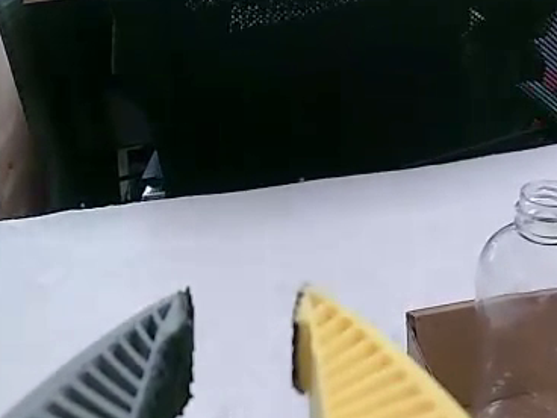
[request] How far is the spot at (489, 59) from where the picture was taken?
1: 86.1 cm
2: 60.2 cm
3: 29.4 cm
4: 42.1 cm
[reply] 2
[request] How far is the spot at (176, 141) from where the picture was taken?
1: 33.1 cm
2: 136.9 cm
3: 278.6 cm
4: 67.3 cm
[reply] 4
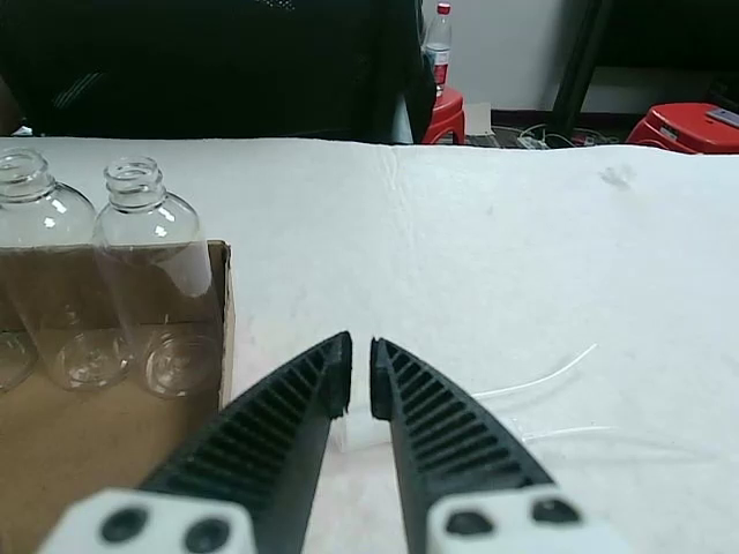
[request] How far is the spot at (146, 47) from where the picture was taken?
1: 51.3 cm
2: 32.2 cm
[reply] 1
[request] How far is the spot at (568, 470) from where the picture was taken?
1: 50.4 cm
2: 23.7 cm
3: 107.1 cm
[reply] 2
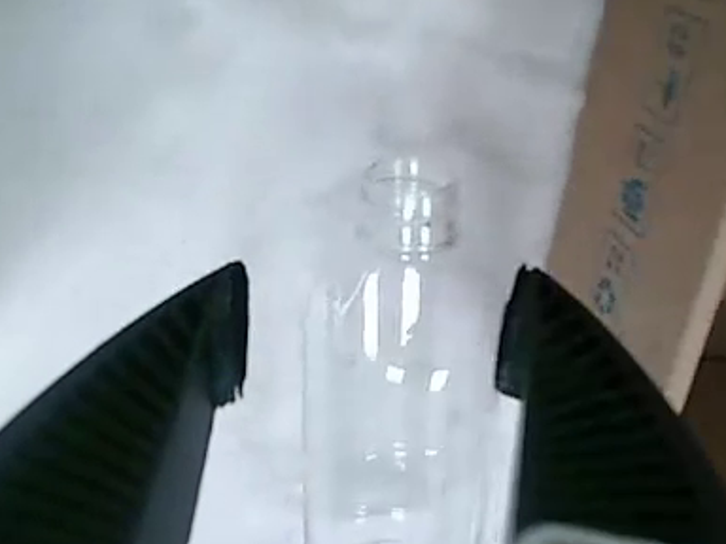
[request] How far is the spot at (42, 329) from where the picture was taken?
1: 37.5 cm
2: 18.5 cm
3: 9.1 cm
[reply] 2
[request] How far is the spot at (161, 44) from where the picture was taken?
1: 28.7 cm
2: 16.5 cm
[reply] 2
